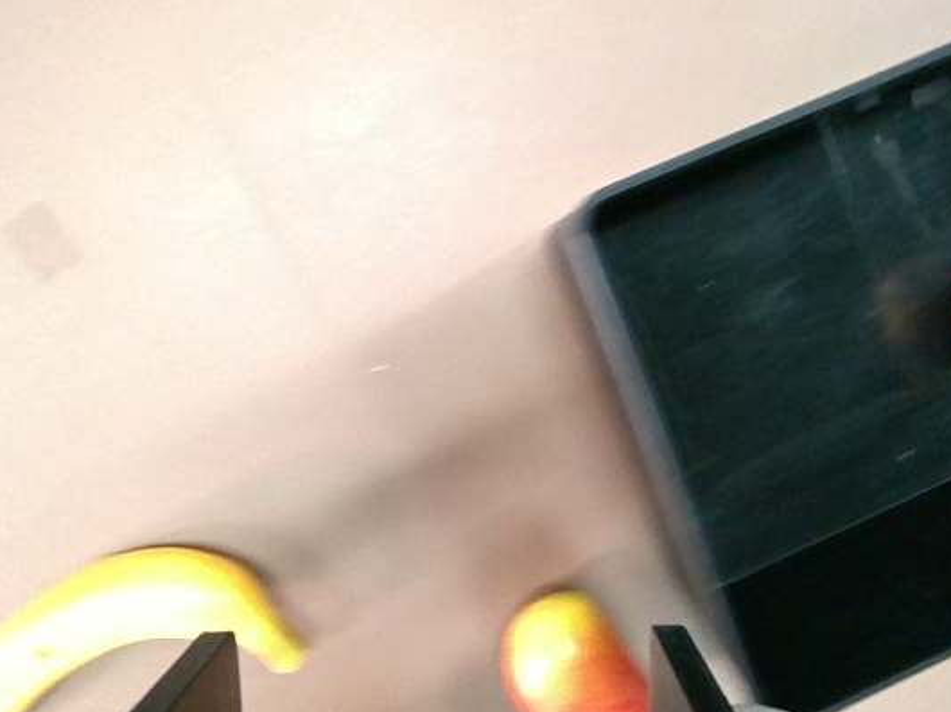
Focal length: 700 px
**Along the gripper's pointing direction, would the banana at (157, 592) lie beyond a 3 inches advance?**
Yes.

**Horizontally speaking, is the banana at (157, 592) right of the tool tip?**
No.

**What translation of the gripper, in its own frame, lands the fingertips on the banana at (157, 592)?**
5.6 inches left / 1.9 inches down / 5.8 inches forward.

